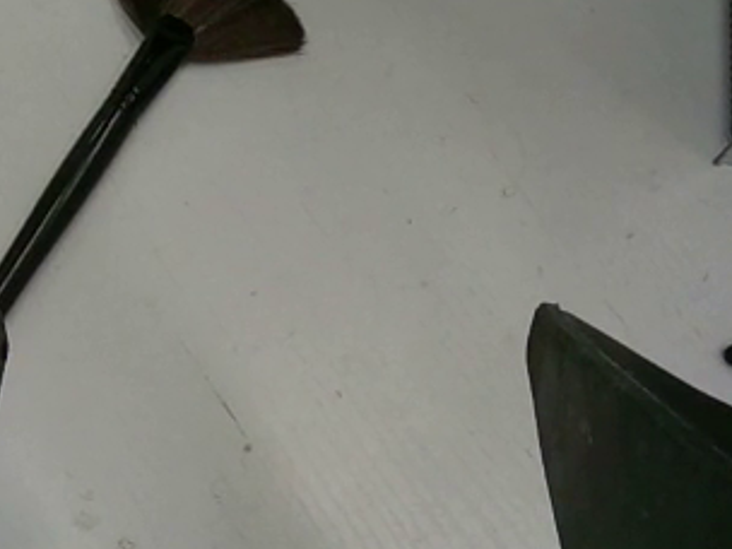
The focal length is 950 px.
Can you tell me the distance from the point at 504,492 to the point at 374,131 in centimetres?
13.6

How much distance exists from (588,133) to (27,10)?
21.9cm

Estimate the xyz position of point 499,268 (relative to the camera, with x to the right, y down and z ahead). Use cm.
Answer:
(4.7, -0.2, 34.0)

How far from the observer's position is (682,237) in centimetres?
35.5

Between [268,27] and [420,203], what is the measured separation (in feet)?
0.293

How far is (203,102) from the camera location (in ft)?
1.133

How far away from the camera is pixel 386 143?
1.149 ft

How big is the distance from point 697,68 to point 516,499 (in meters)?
0.188

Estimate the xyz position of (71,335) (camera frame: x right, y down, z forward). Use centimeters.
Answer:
(-9.8, 2.0, 31.0)

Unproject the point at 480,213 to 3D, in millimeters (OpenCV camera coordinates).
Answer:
(41, -23, 346)

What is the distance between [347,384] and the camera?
31.9 cm

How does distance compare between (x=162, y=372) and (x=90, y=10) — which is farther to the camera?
(x=90, y=10)

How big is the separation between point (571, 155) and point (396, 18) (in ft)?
0.284

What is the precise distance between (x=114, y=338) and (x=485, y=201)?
0.463 feet

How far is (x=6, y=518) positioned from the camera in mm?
289

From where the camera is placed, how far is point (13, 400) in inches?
11.84

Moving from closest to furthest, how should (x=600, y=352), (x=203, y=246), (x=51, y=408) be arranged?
(x=600, y=352), (x=51, y=408), (x=203, y=246)

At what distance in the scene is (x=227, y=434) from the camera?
307mm

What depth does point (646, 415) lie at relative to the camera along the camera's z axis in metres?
0.106

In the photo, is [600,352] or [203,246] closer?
[600,352]

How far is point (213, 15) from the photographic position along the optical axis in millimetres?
350

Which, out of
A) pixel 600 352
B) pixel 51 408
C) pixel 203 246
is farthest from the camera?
pixel 203 246

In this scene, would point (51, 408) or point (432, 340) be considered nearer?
point (51, 408)
